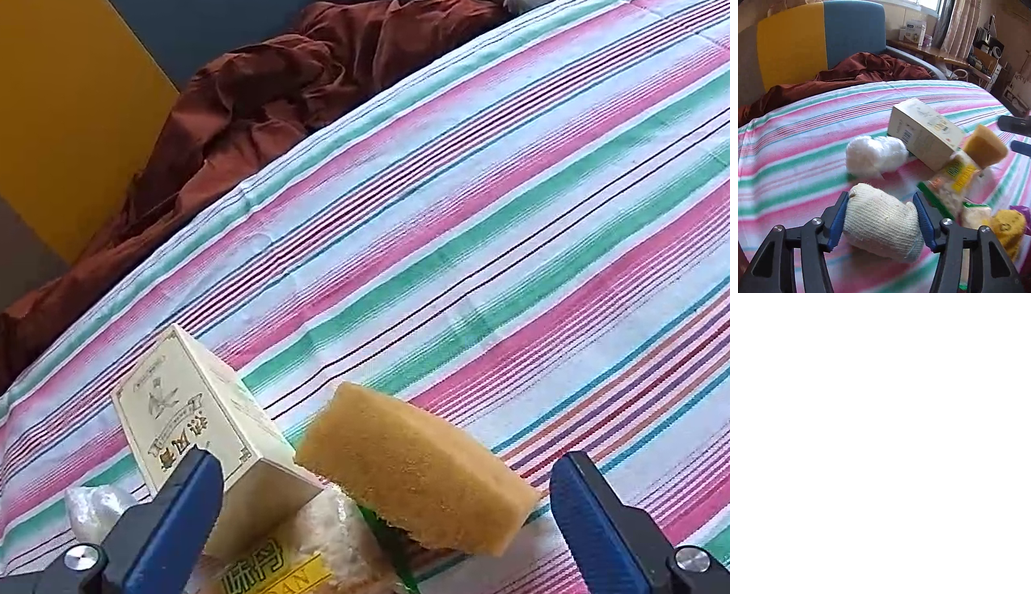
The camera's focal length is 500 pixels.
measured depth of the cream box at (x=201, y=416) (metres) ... 0.19
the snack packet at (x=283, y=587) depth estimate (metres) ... 0.16
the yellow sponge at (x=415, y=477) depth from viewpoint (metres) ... 0.13
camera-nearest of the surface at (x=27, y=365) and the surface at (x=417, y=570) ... surface at (x=417, y=570)
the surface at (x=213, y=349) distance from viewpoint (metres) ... 0.28
